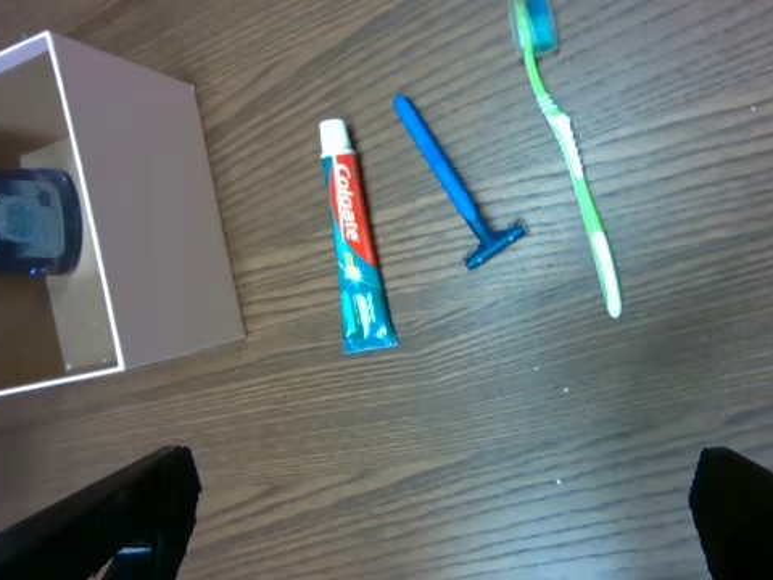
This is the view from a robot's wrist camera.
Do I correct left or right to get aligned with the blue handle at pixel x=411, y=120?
Left

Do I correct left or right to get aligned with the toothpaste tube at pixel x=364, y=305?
Left

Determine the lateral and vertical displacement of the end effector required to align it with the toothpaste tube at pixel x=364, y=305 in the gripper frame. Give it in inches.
2 inches to the left, 3 inches down

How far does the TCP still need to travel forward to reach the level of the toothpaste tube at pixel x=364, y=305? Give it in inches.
About 9 inches

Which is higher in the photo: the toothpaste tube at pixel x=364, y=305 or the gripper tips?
The toothpaste tube at pixel x=364, y=305

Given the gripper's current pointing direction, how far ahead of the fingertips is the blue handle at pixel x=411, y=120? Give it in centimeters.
About 26 centimeters

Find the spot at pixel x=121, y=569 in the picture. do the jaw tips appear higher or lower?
Higher

